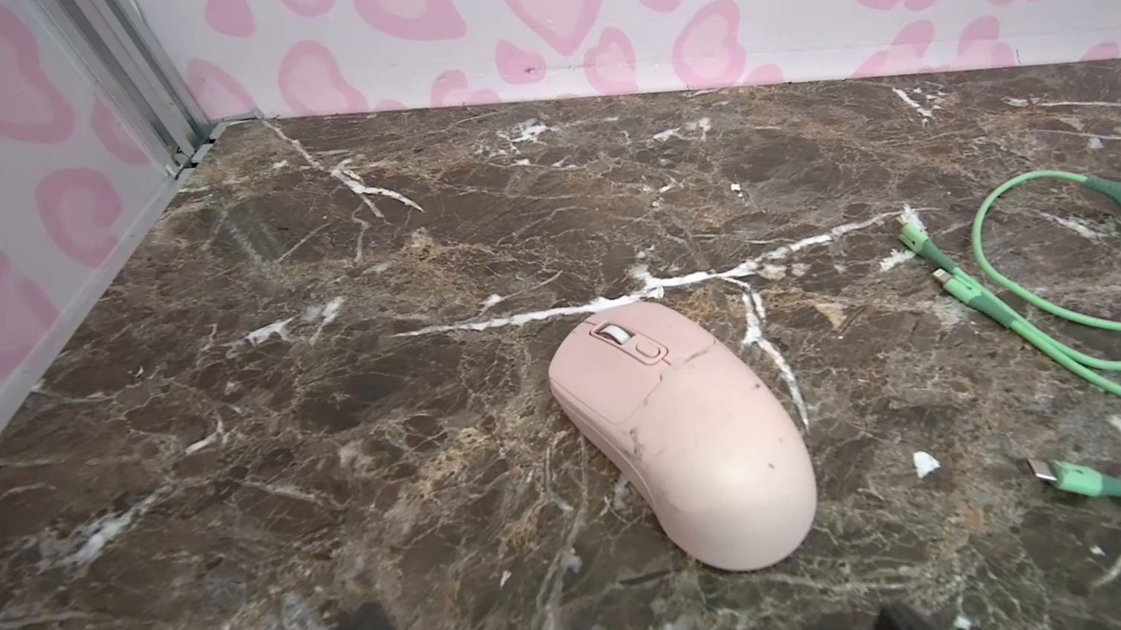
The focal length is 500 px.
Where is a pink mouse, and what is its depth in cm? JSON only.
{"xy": [659, 393], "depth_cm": 16.7}
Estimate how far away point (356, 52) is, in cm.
36.3
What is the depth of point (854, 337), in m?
0.225
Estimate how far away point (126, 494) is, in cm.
18.7
